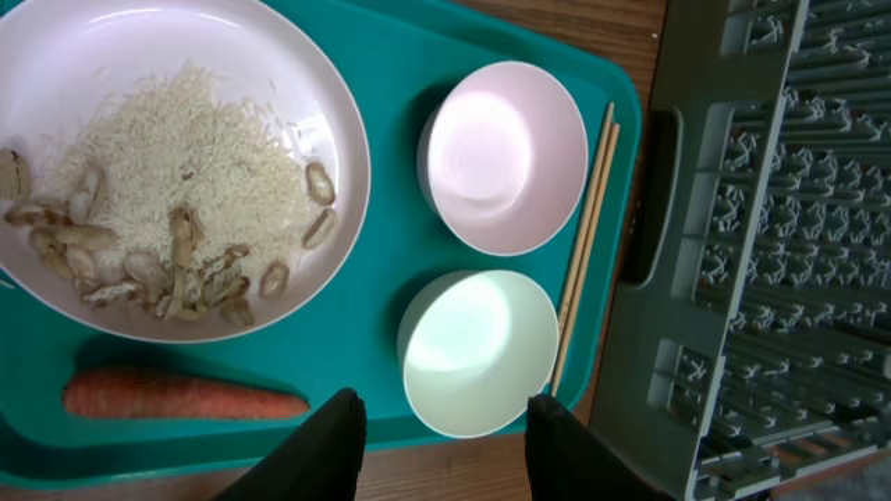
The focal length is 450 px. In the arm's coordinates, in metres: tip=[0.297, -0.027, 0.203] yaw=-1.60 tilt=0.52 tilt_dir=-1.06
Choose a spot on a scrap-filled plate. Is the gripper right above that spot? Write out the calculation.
Scrap-filled plate: at (177, 103)
Spot straight below the gripper: (299, 247)
Offset right in the image ≈ -0.057 m
Offset up in the image ≈ 0.080 m
Image right, in the arm's axes = (cos(yaw), sin(yaw)) = (cos(-1.60), sin(-1.60)) = (-0.029, -1.000)
Image up, in the arm's axes = (-sin(yaw), cos(yaw)) = (1.000, -0.029)
Move = offset right × image right + offset up × image up = -0.057 × (-0.029, -1.000) + 0.080 × (1.000, -0.029) = (0.082, 0.055) m
Goal = tip + move = (0.297, -0.027) + (0.082, 0.055) = (0.379, 0.028) m
Distance to move = √(0.082² + 0.055²) = 0.099 m
Lined up (within 0.02 m)? 0.099 ≥ 0.02, so no
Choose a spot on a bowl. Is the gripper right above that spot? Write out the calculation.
Bowl: at (478, 327)
Spot straight below the gripper: (299, 247)
Offset right in the image ≈ 0.128 m
Offset up in the image ≈ -0.073 m
Image right, in the arm's axes = (cos(yaw), sin(yaw)) = (cos(-1.60), sin(-1.60)) = (-0.029, -1.000)
Image up, in the arm's axes = (-sin(yaw), cos(yaw)) = (1.000, -0.029)
Move = offset right × image right + offset up × image up = 0.128 × (-0.029, -1.000) + (-0.073) × (1.000, -0.029) = (-0.077, -0.126) m
Goal = tip + move = (0.297, -0.027) + (-0.077, -0.126) = (0.220, -0.153) m
Distance to move = √((-0.077)² + (-0.126)²) = 0.148 m
Lined up (within 0.02 m)? 0.148 ≥ 0.02, so no
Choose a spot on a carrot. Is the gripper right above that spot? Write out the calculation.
Carrot: at (109, 391)
Spot straight below the gripper: (299, 247)
Offset right in the image ≈ -0.100 m
Offset up in the image ≈ -0.064 m
Image right, in the arm's axes = (cos(yaw), sin(yaw)) = (cos(-1.60), sin(-1.60)) = (-0.029, -1.000)
Image up, in the arm's axes = (-sin(yaw), cos(yaw)) = (1.000, -0.029)
Move = offset right × image right + offset up × image up = -0.100 × (-0.029, -1.000) + (-0.064) × (1.000, -0.029) = (-0.061, 0.102) m
Goal = tip + move = (0.297, -0.027) + (-0.061, 0.102) = (0.236, 0.075) m
Distance to move = √((-0.061)² + 0.102²) = 0.119 m
Lined up (within 0.02 m)? 0.119 ≥ 0.02, so no
